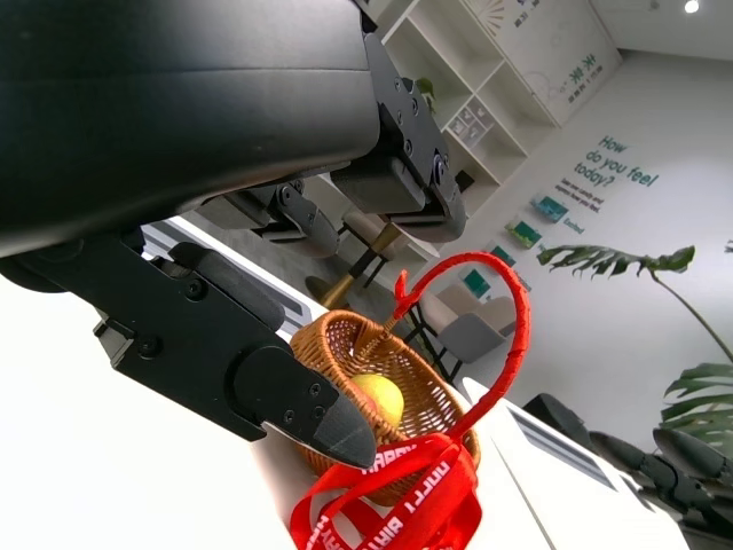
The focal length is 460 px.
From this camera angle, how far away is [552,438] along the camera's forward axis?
94.2 centimetres

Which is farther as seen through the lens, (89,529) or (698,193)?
(698,193)

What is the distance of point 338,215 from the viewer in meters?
4.071

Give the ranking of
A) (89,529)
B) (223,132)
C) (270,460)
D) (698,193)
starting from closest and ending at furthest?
(223,132) < (89,529) < (270,460) < (698,193)

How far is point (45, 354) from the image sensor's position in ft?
0.903

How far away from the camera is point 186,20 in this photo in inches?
2.40

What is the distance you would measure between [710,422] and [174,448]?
1430 millimetres

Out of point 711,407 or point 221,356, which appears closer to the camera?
point 221,356

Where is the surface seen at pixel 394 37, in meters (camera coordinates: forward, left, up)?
(3.568, -0.172, 1.880)

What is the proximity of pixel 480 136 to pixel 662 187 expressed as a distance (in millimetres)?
1562

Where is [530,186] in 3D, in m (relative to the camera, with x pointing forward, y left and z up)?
(3.822, -1.333, 0.749)

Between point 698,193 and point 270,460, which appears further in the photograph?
point 698,193

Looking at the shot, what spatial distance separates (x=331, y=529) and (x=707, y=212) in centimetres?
314.3

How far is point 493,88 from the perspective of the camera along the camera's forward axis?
12.658ft

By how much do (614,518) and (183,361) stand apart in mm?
978

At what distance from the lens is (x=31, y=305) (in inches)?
11.54

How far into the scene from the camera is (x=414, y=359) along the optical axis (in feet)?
1.550

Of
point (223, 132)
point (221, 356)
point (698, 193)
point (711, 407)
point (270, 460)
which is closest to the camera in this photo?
point (223, 132)

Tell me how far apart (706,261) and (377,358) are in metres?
2.815

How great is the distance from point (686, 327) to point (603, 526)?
219.0 centimetres

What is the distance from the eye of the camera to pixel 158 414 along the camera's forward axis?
304 mm

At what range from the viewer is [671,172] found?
2.940 m

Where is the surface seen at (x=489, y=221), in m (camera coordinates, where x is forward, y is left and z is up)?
(3.998, -1.028, 0.469)
